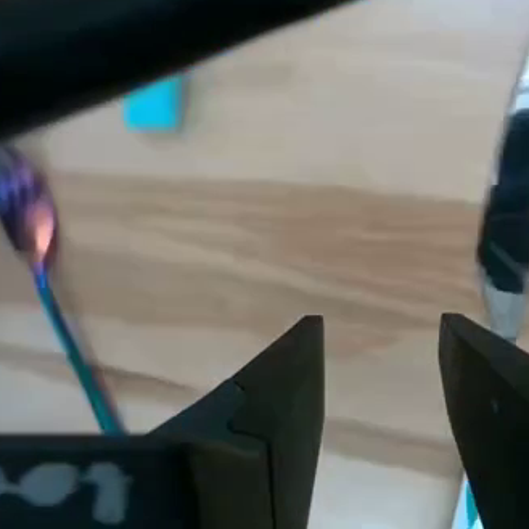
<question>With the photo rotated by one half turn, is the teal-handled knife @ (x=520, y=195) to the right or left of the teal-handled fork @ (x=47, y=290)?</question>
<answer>Left</answer>
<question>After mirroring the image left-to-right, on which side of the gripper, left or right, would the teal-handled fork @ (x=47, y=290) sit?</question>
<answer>Right</answer>
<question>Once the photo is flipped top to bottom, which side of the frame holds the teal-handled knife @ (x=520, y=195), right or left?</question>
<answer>Right</answer>
